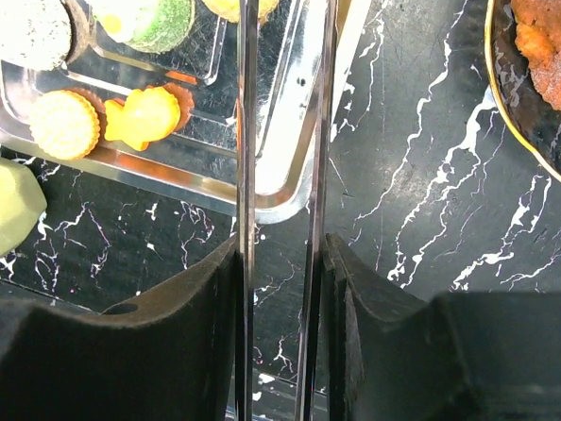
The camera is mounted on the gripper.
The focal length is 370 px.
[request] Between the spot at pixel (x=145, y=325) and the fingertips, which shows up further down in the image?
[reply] In the image, the spot at pixel (x=145, y=325) appears further down.
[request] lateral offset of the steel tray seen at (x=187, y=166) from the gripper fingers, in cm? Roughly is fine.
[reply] Should be 8 cm left.
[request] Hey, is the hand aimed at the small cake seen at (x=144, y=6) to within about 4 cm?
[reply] no
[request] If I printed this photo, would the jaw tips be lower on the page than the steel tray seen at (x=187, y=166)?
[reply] Yes.
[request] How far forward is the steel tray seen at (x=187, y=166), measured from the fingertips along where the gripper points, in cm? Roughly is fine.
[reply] Around 12 cm to go.
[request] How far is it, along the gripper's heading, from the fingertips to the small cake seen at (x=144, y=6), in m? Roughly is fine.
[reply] About 0.13 m.
